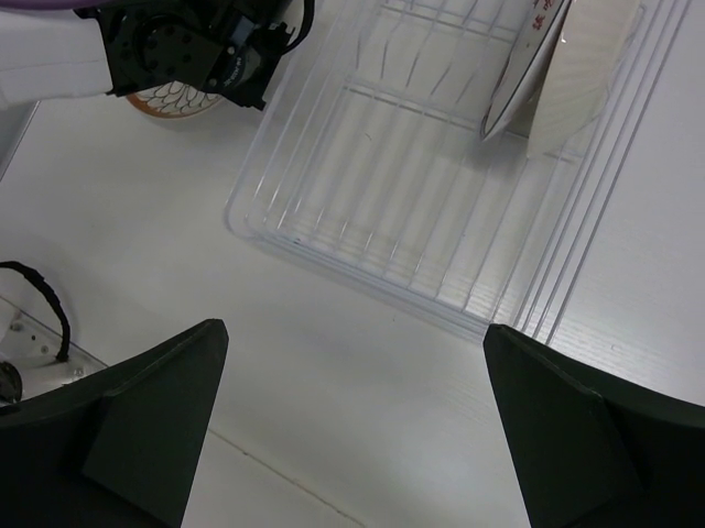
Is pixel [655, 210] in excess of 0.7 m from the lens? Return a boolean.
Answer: False
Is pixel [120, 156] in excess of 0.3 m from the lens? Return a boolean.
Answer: True
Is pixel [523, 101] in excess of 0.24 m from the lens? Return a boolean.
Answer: True
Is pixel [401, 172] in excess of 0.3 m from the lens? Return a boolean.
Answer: True
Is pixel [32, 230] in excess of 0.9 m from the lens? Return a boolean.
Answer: False
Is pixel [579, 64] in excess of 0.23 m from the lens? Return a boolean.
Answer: True
